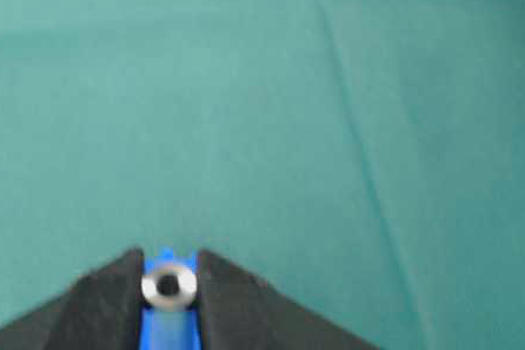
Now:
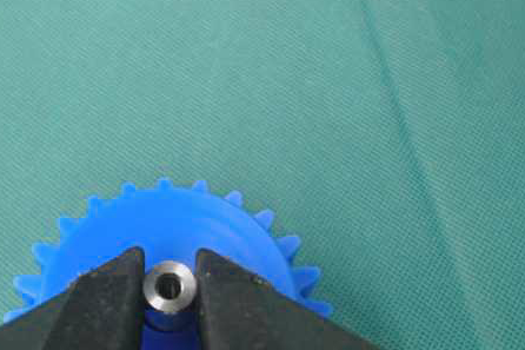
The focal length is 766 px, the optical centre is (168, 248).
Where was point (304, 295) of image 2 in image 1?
out of view
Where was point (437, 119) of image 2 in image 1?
[406, 195]
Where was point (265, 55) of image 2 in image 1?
[256, 137]
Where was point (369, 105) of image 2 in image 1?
[346, 182]
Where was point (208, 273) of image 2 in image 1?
on the gripper
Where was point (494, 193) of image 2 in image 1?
[456, 262]
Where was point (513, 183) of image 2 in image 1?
[472, 252]
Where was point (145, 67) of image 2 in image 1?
[151, 147]
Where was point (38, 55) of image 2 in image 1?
[57, 136]
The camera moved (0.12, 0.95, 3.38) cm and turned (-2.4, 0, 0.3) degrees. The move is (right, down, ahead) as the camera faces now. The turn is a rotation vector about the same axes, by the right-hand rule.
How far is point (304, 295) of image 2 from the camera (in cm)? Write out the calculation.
Match in image 1: out of view, so can't triangulate
Depth ≈ 18.5 cm
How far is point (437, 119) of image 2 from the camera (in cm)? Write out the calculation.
Match in image 1: (406, 195)
Lens distortion: small
With the camera's turn undone = (406, 195) rotated by (2.4, 0, -0.3) degrees = (407, 161)
Parallax in y = 161 - 119 = 42 px
Pixels from centre = 161 - 248 = -87 px
Depth = (focal length · move down - pixels from centre · move ahead) / parallax = (766 · 0.95 - (-87) · 3.38) / 42 = (727.7 - (-294.06)) / 42 = 1021.76 / 42 = 24.3 cm
